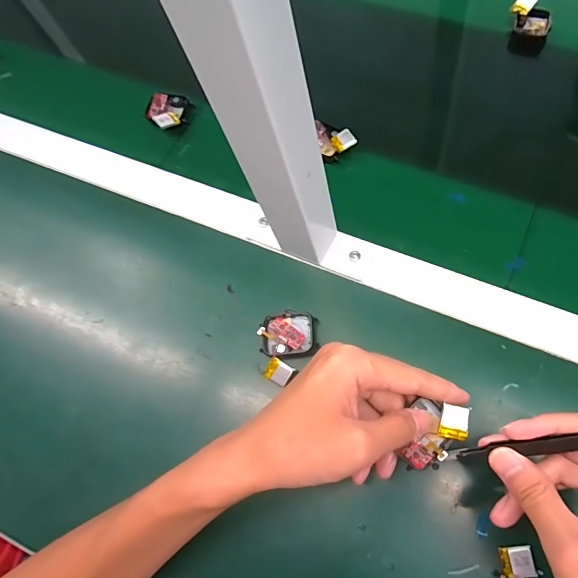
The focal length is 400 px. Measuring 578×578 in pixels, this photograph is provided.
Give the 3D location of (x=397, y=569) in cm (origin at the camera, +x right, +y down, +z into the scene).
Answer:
(7.8, 20.0, 25.6)

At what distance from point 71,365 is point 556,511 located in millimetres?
388

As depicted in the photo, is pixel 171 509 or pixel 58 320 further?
pixel 58 320

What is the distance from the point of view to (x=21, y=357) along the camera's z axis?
408mm

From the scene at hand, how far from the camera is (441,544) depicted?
254mm

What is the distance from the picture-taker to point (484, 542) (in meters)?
0.249

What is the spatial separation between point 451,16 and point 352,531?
64.3cm

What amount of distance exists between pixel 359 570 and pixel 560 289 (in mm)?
277

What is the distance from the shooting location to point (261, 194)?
302 mm

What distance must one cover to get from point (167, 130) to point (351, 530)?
0.428 m

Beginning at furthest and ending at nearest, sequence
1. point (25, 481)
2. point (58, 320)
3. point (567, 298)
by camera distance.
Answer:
1. point (58, 320)
2. point (25, 481)
3. point (567, 298)

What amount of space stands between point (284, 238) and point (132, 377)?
17.4 centimetres

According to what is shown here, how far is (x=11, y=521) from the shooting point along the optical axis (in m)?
0.339

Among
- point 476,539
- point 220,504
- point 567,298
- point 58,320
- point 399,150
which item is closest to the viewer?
point 220,504

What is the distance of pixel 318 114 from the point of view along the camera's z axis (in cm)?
87.6

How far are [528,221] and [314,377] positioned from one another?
0.861 feet

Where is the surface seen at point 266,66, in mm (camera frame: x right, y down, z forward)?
(-7, -103, 208)

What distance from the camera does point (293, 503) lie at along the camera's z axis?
290mm

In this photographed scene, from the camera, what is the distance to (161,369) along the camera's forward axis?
0.361 meters

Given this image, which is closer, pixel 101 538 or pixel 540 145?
pixel 101 538

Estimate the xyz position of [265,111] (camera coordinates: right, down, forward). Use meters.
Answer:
(-0.008, -0.090, 0.225)

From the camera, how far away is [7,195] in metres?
0.458

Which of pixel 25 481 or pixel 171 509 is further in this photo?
pixel 25 481
